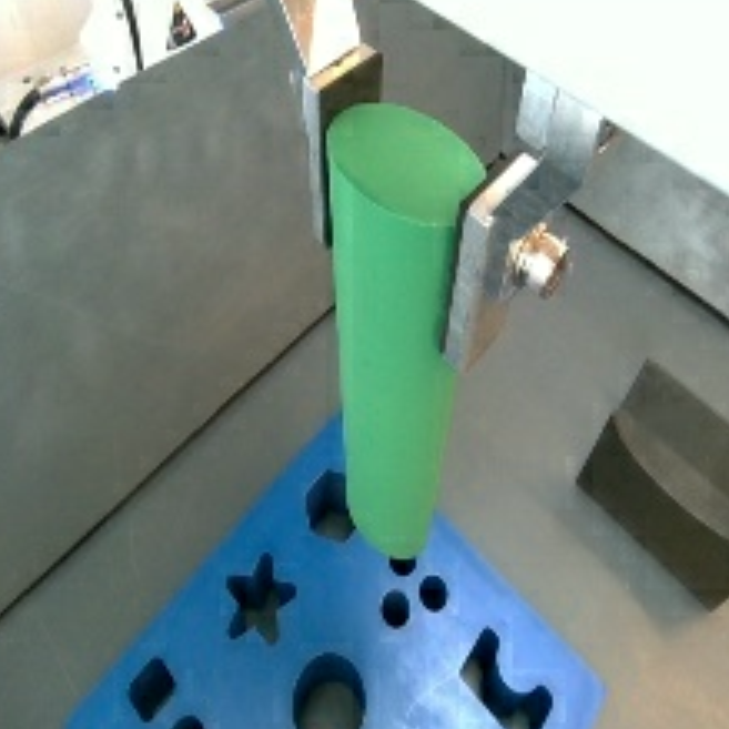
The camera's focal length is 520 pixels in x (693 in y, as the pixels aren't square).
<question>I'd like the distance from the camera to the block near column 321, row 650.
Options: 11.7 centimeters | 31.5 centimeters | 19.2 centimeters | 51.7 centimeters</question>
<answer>31.5 centimeters</answer>
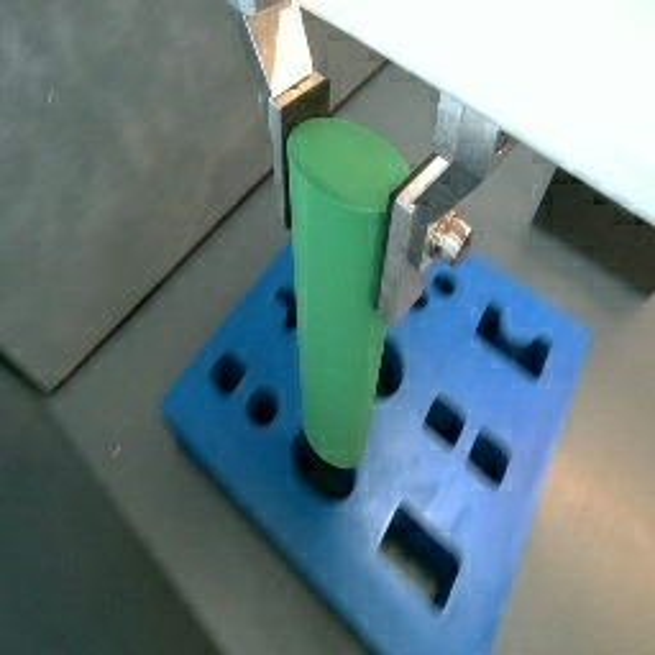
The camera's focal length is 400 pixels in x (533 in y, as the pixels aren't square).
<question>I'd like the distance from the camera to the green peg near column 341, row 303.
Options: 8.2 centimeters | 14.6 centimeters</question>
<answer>14.6 centimeters</answer>
